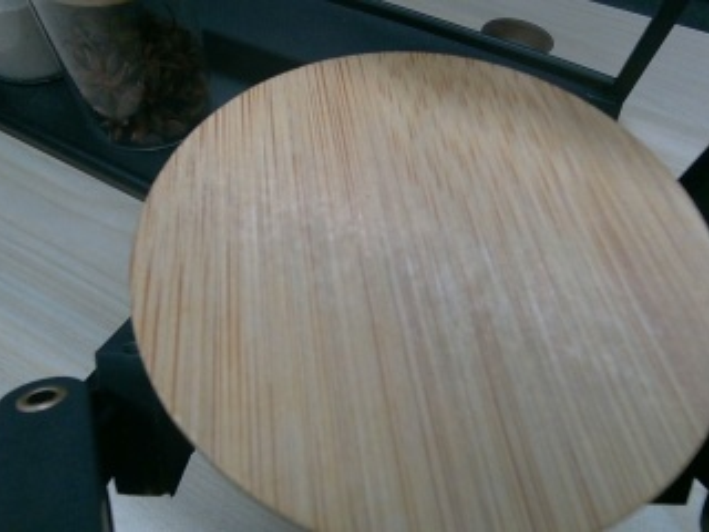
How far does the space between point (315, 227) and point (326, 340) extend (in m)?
0.018

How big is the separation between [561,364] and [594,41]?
0.356 meters

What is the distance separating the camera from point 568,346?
0.065 metres

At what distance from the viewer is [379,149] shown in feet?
0.269

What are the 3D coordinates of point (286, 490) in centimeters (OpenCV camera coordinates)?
(-0.8, 2.6, 5.4)

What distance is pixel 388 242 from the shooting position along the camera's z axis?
0.237ft

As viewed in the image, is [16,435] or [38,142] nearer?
[16,435]

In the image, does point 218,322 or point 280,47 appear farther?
point 280,47

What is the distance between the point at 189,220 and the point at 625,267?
65 millimetres

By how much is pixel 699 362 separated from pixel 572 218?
26mm

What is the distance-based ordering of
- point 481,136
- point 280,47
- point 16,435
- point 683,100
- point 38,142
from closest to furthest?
point 16,435 < point 481,136 < point 38,142 < point 280,47 < point 683,100

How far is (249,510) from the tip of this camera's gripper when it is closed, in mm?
91

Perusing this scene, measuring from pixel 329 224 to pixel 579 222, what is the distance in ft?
0.126

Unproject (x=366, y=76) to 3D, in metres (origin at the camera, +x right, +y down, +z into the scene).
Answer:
(0.002, -0.036, 0.092)

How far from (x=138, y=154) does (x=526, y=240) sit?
8.12 inches

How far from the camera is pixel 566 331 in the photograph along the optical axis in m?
0.066

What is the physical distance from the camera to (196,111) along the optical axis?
0.230 metres

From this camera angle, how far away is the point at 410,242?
0.237 ft

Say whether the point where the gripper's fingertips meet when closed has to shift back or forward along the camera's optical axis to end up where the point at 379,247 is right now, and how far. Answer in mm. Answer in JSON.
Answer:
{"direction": "back", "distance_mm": 41}

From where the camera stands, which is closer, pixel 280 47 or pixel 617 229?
pixel 617 229

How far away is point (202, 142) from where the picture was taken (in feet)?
0.267

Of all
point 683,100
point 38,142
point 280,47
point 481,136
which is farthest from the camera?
point 683,100

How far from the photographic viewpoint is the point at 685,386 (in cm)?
6.3

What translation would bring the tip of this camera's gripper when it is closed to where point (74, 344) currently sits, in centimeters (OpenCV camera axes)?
(-11.2, 2.4, 6.8)

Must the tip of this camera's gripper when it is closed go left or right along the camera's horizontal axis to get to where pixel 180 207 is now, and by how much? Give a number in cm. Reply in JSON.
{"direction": "left", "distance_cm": 3.2}

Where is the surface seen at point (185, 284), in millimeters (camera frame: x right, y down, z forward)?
(-24, 3, 67)

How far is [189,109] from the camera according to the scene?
226mm
